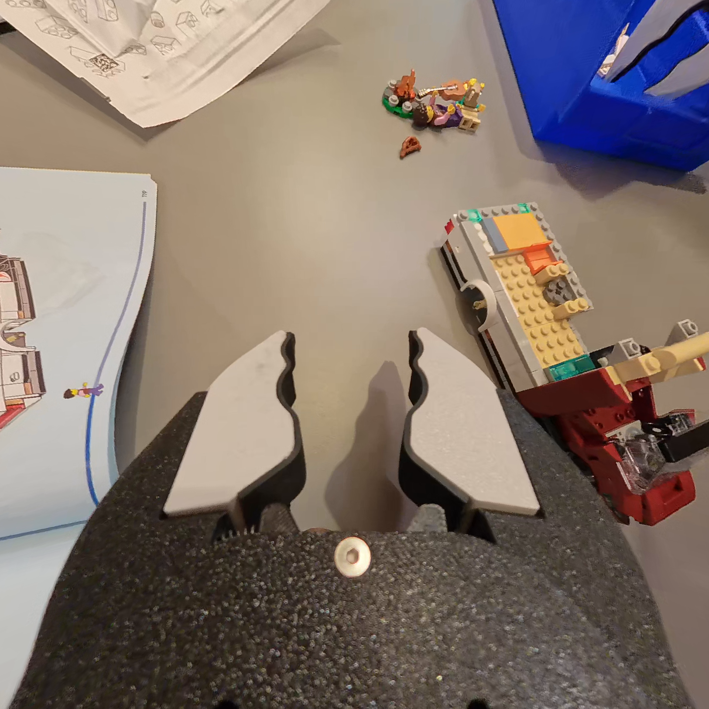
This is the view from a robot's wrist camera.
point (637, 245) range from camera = 251 millimetres
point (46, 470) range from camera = 94 millimetres
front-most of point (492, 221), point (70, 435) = Point (70, 435)
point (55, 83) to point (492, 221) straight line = 272 millimetres
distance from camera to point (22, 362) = 106 millimetres
